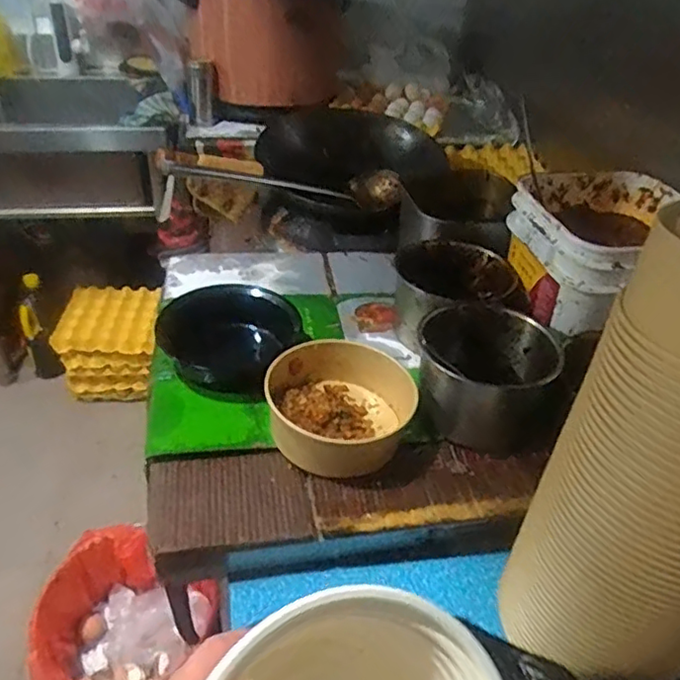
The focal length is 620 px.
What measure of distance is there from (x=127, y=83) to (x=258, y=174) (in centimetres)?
95.4

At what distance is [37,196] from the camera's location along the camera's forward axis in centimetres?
158.0

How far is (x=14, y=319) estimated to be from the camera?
1870 mm

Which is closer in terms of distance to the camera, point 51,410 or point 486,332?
point 486,332

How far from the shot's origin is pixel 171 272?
0.944 m

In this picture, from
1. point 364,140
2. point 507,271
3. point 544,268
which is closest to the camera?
point 544,268

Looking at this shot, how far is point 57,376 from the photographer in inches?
78.31

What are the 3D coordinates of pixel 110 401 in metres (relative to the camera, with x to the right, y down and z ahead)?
(-0.709, 0.191, 1.916)

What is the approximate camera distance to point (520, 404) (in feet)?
2.211

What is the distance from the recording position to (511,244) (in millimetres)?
824

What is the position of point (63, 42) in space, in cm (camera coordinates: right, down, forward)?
(-81.8, -88.0, 184.0)

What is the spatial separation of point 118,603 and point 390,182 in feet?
3.302

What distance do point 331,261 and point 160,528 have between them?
55.5cm

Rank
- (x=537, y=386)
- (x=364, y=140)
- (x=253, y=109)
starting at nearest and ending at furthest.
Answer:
1. (x=537, y=386)
2. (x=364, y=140)
3. (x=253, y=109)

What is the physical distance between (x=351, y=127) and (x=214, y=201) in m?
0.431

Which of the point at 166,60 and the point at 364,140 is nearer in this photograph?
the point at 364,140

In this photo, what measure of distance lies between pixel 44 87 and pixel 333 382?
1.474 metres

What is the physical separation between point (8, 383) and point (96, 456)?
1.340 ft

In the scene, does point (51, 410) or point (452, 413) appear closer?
point (452, 413)

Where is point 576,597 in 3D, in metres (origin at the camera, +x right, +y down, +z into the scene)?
(0.185, 0.201, 0.486)

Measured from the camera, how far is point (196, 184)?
1127 millimetres

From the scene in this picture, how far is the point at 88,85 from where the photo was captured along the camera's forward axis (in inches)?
70.97

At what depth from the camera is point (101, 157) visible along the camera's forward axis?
58.86 inches
